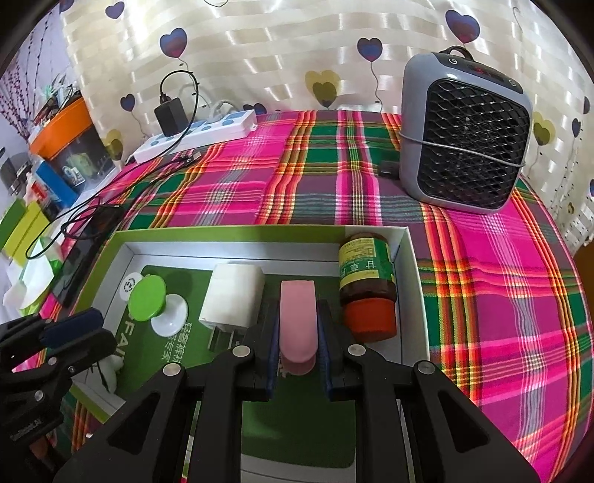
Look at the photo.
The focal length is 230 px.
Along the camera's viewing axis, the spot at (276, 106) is 36.7 cm out.
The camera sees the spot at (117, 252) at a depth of 16.7 cm.
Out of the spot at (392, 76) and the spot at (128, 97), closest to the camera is the spot at (392, 76).
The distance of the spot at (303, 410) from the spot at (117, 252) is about 20.2 cm.
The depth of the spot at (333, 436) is 8.7 cm.
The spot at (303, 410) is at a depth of 9.8 cm.
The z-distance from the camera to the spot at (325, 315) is 10.2 cm.
